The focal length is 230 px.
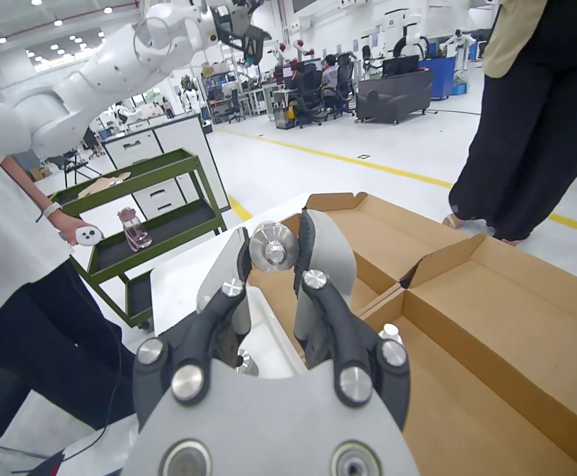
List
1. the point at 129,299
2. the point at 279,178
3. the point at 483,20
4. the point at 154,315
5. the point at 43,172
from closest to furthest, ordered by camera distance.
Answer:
1. the point at 154,315
2. the point at 129,299
3. the point at 279,178
4. the point at 483,20
5. the point at 43,172

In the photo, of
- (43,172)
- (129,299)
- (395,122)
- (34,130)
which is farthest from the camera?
(43,172)

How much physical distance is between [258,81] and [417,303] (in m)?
6.229

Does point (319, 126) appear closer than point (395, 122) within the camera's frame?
No

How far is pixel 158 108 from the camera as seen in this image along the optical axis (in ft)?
15.752

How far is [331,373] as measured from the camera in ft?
0.205

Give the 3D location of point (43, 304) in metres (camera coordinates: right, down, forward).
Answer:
(-0.690, 0.190, 0.569)

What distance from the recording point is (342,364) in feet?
0.206

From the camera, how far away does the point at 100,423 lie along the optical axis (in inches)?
26.58

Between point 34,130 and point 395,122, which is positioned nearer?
point 34,130

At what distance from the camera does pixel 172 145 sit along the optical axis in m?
1.672

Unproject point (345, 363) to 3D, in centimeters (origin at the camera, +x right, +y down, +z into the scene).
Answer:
(1.6, 3.5, 6.3)

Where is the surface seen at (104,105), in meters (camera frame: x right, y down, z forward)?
(-0.388, -0.278, 0.427)

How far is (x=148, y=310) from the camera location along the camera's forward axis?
112.6 centimetres

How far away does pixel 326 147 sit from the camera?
2919mm

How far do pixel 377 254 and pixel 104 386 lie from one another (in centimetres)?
91.7

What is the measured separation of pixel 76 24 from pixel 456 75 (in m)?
7.917

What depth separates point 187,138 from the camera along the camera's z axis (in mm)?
1710

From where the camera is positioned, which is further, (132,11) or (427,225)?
(132,11)

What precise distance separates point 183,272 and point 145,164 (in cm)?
77.5

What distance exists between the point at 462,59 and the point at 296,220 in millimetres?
5007

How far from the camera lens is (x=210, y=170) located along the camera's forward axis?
1937 millimetres

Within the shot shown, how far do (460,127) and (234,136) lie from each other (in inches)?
153.95
